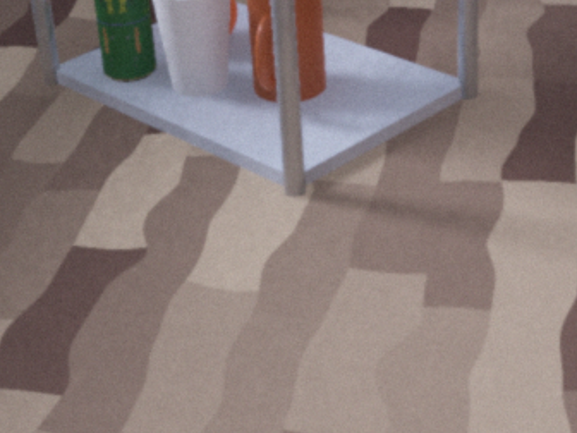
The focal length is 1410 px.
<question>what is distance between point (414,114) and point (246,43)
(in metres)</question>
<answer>0.23 m.</answer>
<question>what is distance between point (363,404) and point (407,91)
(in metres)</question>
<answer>0.44 m.</answer>
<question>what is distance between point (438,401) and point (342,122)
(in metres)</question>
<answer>0.38 m.</answer>
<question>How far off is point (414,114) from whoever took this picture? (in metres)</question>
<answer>1.28 m.</answer>
